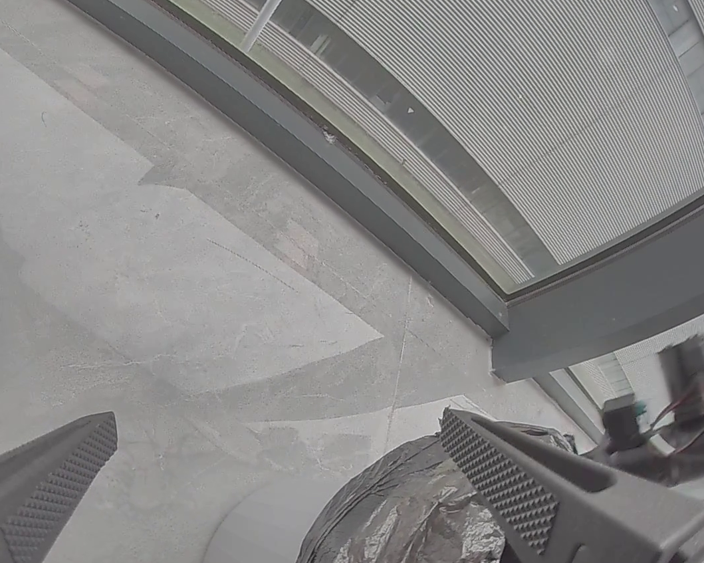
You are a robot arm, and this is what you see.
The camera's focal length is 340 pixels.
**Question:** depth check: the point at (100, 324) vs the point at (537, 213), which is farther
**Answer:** point at (537, 213)

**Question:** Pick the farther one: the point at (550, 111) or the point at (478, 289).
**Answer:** point at (478, 289)

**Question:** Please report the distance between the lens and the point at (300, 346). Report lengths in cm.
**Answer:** 38.4

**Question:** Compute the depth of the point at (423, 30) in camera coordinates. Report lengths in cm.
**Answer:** 39.0

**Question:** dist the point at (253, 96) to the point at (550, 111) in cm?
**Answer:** 42.3

